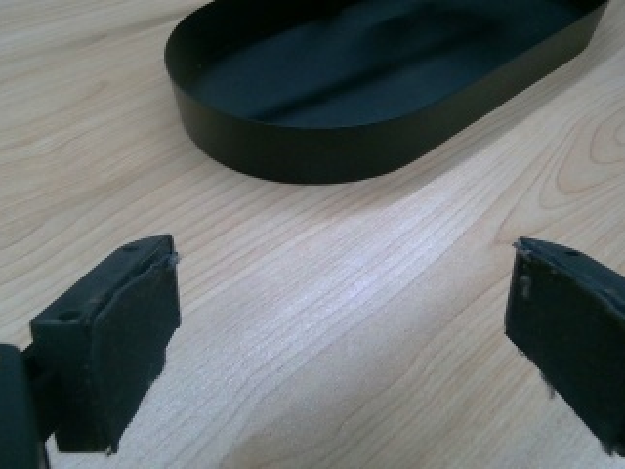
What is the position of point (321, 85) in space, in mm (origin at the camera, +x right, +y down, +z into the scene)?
(5, -85, 241)

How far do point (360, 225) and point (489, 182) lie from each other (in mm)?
64

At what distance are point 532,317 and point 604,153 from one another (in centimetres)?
15.8

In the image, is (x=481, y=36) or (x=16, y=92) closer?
(x=16, y=92)

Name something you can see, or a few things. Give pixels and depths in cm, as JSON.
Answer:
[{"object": "tray", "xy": [329, 151], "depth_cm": 17.8}]

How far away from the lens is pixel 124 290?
7.4 centimetres

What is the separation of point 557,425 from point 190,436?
108 millimetres

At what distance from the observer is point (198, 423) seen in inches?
4.98

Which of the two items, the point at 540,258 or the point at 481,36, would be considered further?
the point at 481,36

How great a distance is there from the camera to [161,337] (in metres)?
0.089

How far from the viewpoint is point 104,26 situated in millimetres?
303

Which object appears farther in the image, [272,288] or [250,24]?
[250,24]

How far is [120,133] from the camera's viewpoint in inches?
8.63

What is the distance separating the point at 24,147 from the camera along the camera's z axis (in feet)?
0.700

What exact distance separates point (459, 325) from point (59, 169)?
19.2cm

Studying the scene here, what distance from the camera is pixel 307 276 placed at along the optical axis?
0.526 feet

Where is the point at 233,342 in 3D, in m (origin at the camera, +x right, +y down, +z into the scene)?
(-0.027, 0.037, 0.143)

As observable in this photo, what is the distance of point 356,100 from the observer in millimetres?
231
